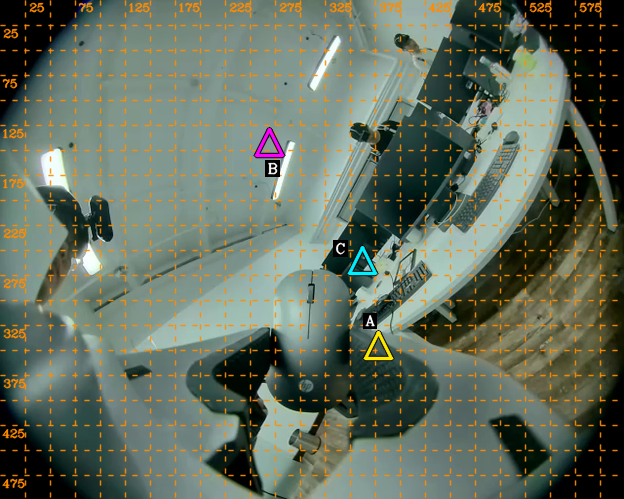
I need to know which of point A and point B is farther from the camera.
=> point B
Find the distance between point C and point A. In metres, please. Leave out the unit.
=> 1.34
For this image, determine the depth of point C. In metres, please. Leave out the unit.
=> 1.34
